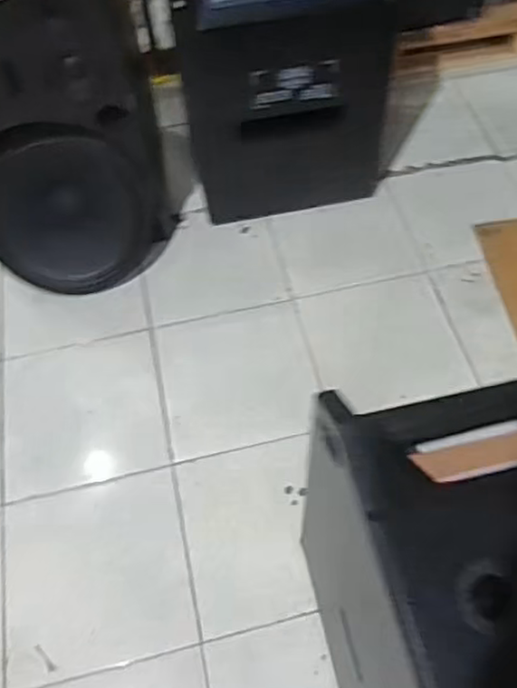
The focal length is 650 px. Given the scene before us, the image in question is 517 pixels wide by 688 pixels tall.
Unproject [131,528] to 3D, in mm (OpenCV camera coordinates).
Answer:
(-288, 420, 1514)

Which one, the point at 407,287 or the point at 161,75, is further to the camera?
the point at 161,75

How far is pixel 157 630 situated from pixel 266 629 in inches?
9.01

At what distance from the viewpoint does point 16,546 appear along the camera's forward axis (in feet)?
4.99

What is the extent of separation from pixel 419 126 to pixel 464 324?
768mm

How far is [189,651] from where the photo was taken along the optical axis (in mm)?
1373

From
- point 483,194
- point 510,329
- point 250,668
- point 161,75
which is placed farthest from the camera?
point 161,75

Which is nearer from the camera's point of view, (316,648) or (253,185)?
(316,648)

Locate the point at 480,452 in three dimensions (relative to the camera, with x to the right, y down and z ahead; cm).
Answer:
(35.1, 17.0, 101.8)

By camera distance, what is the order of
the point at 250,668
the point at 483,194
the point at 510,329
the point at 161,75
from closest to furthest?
the point at 250,668
the point at 510,329
the point at 483,194
the point at 161,75

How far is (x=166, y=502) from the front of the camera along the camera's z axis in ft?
5.03

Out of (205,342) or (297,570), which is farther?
(205,342)

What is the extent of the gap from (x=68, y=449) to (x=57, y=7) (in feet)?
3.49

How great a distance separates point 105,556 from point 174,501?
190mm

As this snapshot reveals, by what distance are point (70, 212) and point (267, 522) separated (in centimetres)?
98.3

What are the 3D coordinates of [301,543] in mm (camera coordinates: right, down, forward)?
(95, 437, 1439)

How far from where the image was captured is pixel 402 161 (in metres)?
2.15

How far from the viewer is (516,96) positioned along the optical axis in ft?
6.73

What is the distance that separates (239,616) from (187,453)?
505 millimetres

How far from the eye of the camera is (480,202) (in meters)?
1.91

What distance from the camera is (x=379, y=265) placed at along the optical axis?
6.319 ft

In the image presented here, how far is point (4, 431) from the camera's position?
5.515ft

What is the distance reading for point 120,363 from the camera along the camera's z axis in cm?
178.1
